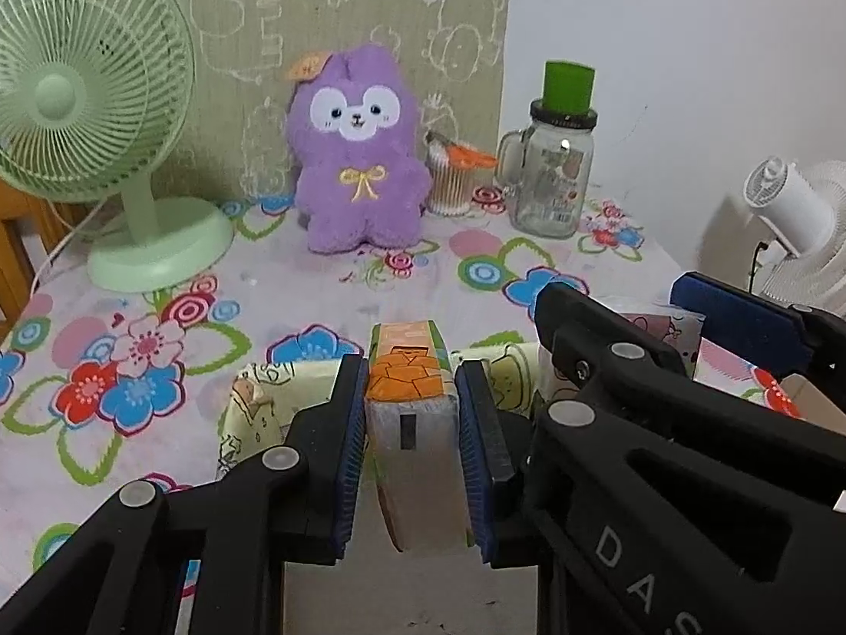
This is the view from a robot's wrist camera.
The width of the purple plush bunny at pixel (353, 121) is 120 mm.
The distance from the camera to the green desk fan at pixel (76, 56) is 254 mm.
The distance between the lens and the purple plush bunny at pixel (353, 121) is 453 mm.
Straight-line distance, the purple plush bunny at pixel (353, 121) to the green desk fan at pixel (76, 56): 269 mm.
